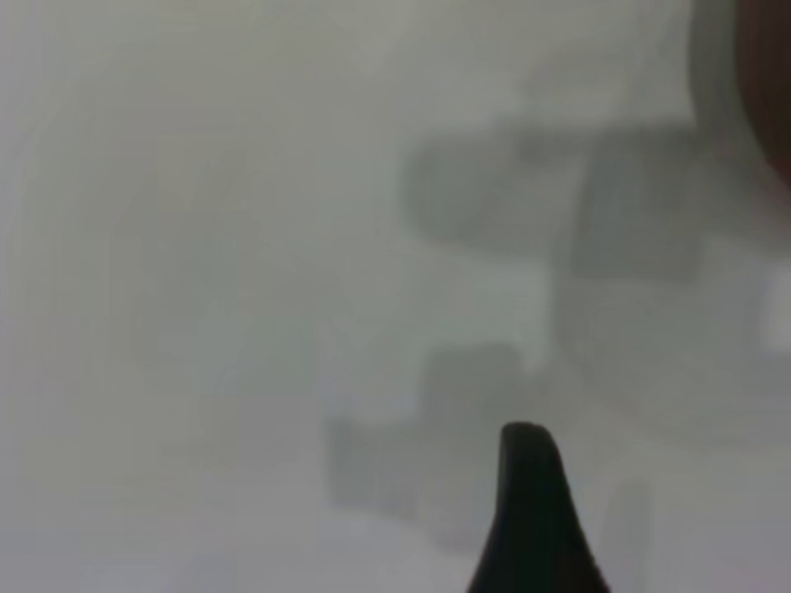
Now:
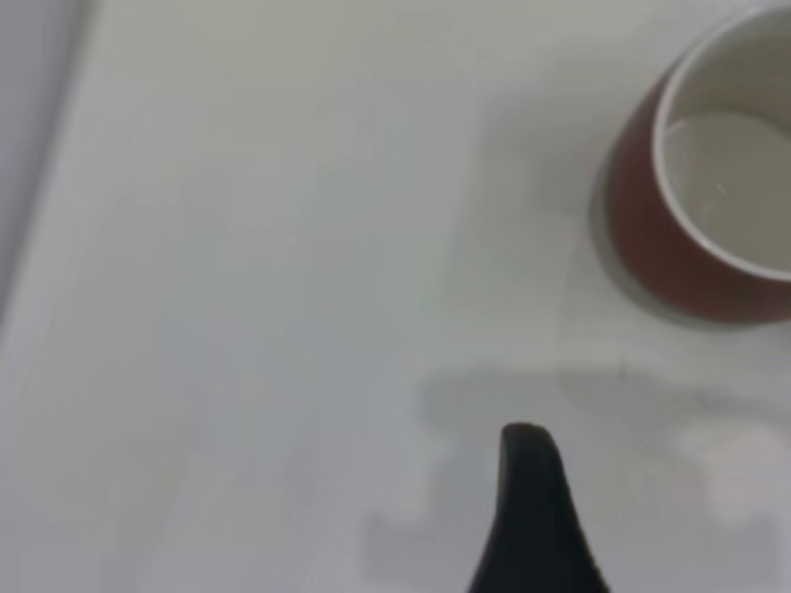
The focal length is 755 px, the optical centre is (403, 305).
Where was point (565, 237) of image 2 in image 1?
out of view
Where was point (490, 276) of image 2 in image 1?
out of view
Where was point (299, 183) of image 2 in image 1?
out of view
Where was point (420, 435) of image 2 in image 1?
out of view
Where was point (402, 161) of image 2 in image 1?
out of view
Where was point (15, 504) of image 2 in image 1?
out of view
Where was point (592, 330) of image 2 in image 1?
out of view
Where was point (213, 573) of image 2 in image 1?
[213, 45]
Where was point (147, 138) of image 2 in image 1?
out of view
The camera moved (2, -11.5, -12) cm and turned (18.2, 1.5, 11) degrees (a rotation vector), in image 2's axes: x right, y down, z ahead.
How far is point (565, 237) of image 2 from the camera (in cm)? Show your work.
In image 1: out of view, so can't triangulate
Depth ≈ 33.7 cm
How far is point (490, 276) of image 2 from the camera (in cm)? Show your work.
In image 1: out of view, so can't triangulate
Depth ≈ 34.2 cm
